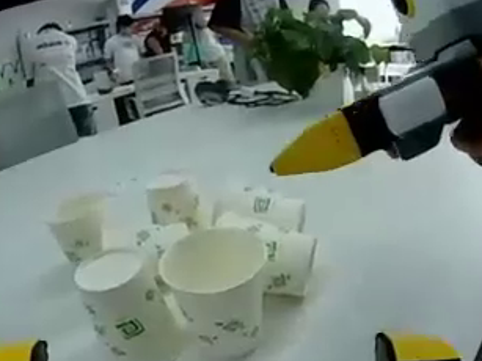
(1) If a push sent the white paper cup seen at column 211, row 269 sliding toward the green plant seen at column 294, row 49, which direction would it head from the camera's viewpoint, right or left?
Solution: right
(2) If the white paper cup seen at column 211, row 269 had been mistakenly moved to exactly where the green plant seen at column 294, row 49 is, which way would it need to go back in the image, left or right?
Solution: left
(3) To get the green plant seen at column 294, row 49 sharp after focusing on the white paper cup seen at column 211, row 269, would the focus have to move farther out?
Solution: yes
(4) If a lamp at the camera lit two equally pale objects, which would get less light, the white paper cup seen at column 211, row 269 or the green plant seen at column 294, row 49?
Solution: the green plant
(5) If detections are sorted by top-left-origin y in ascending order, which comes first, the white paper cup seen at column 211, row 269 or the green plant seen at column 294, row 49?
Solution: the green plant
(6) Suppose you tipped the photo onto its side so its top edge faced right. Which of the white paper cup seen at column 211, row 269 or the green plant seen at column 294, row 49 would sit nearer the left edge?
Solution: the white paper cup
